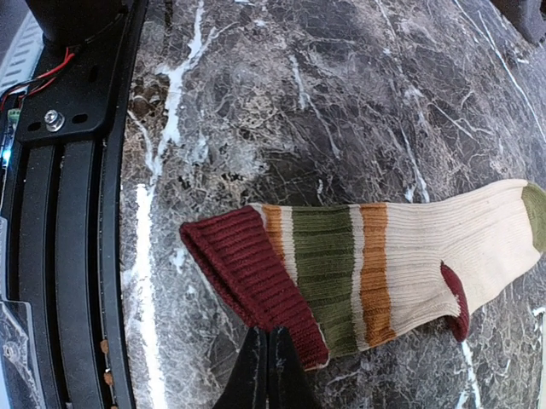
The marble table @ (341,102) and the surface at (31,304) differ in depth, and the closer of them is the surface at (31,304).
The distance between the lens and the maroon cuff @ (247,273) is 5.6 inches.
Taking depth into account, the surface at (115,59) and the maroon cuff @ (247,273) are 6.3 inches apart.
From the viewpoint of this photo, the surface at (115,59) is 6.3 inches away.
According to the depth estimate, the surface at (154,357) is 5.1 inches from the camera.
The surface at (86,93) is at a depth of 6.0 inches.
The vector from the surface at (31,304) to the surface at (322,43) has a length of 10.3 inches.
